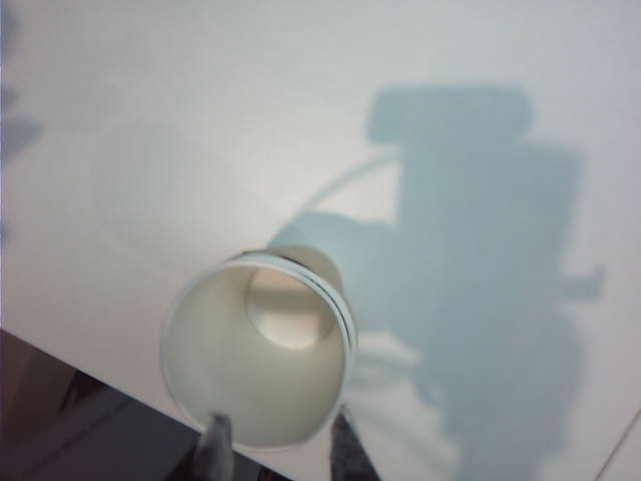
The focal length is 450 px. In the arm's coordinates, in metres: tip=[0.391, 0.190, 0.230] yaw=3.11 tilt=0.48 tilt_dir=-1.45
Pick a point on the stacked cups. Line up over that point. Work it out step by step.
Stacked cups: pixel (257, 361)
Going straight down, the gripper lands at: (340, 278)
Error right in the picture ≈ -0.042 m
Error up in the picture ≈ -0.040 m
Picture right, in the arm's axes = (cos(yaw), sin(yaw)) = (cos(3.11), sin(3.11)) = (-1.000, 0.032)
Picture up, in the arm's axes = (-sin(yaw), cos(yaw)) = (-0.032, -1.000)
Move = error right · picture right + error up · picture up = -0.042 · (-1.000, 0.032) + (-0.040) · (-0.032, -1.000) = (0.043, 0.039) m
Target = tip + move = (0.391, 0.190) + (0.043, 0.039) = (0.434, 0.229) m
Distance to move = √(0.043² + 0.039²) = 0.058 m
Lined up already (within 0.02 m)? 0.058 ≥ 0.02, so no
